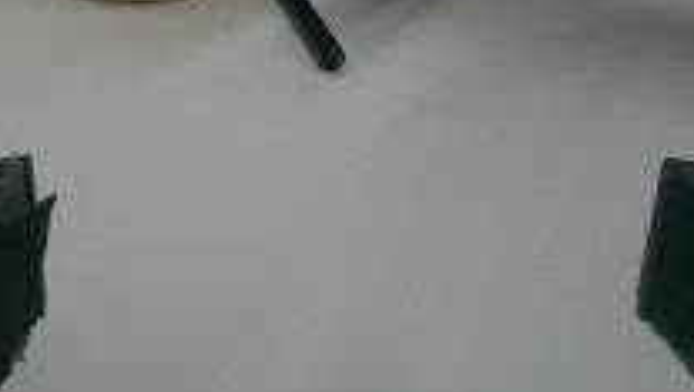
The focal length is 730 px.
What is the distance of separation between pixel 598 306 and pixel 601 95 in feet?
0.452

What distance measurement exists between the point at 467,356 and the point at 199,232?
9.8 cm

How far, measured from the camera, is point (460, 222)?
0.928 feet

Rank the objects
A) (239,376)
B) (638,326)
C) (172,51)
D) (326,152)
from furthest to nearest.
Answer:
(172,51)
(326,152)
(638,326)
(239,376)

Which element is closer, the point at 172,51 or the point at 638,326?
the point at 638,326

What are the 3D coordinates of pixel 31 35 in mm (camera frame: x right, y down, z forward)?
(-143, -73, 314)

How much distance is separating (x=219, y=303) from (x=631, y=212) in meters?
0.174

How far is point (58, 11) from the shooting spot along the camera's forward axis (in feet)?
1.085

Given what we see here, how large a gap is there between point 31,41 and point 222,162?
112 mm

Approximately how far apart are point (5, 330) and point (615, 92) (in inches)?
13.52

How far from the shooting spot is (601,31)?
16.25 inches

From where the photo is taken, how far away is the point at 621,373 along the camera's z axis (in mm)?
248

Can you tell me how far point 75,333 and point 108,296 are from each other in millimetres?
16

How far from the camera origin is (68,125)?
277 mm

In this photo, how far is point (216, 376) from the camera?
21.5cm

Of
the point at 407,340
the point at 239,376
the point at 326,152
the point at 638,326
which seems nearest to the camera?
the point at 239,376

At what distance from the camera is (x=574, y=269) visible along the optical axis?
10.94 inches

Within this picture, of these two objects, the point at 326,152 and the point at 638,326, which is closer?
the point at 638,326

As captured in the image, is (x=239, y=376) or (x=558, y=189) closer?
(x=239, y=376)

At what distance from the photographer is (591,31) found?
0.411 meters

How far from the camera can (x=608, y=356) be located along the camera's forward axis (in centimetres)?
25.2

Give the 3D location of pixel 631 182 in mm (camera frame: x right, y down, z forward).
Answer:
(120, -6, 321)

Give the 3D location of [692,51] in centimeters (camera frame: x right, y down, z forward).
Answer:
(19.0, -8.0, 41.6)
